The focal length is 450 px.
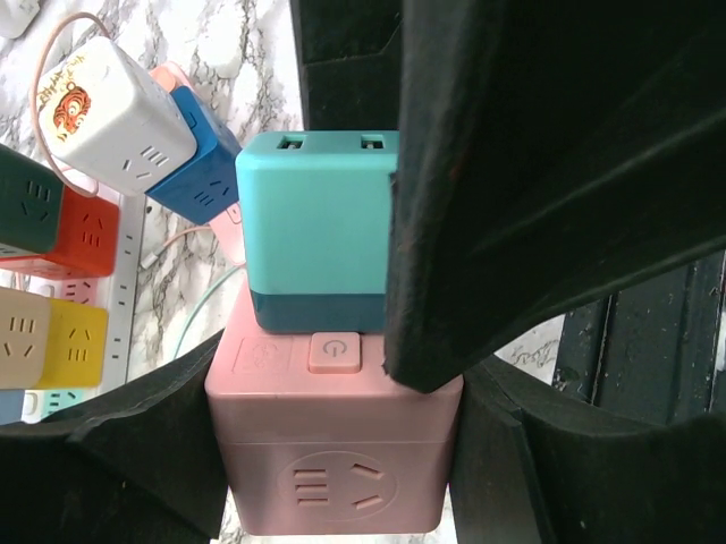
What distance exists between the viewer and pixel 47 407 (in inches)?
12.89

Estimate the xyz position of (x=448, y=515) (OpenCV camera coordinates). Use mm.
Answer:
(54, 155, 288)

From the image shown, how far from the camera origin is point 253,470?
10.8cm

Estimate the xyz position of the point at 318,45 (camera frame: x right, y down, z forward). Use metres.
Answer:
(-0.012, -0.060, 0.114)

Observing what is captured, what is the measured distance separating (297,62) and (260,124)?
0.283 m

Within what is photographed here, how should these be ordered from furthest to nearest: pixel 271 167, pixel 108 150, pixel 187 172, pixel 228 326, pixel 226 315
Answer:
pixel 226 315, pixel 187 172, pixel 108 150, pixel 228 326, pixel 271 167

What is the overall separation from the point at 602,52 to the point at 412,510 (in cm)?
11.3

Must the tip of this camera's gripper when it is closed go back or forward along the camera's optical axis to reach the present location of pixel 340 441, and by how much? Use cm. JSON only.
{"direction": "back", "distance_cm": 4.6}

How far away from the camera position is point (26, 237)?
0.265 meters

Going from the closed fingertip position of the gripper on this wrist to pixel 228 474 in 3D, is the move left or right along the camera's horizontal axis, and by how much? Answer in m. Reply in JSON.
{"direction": "left", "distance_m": 0.028}

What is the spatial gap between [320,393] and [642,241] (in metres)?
0.067

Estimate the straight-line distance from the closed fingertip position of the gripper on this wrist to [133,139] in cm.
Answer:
17.6

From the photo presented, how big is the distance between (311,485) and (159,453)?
0.046 metres

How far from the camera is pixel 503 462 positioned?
8.0 cm

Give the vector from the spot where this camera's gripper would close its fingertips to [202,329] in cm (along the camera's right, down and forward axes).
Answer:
(-12.3, 2.2, 20.3)

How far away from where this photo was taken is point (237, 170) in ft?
0.297

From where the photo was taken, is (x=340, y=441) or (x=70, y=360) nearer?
(x=340, y=441)

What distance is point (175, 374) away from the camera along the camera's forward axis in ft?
0.319

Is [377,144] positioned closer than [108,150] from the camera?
Yes

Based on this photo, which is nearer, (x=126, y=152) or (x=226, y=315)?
(x=126, y=152)

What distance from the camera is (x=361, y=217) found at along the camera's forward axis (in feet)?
0.308

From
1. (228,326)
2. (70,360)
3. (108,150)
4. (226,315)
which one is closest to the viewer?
(228,326)

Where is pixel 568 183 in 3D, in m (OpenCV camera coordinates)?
(0.025, -0.012, 0.055)

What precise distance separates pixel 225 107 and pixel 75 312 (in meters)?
0.209

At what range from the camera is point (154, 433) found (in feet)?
0.254

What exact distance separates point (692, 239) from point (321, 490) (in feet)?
0.318

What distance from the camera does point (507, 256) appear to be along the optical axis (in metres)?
0.065
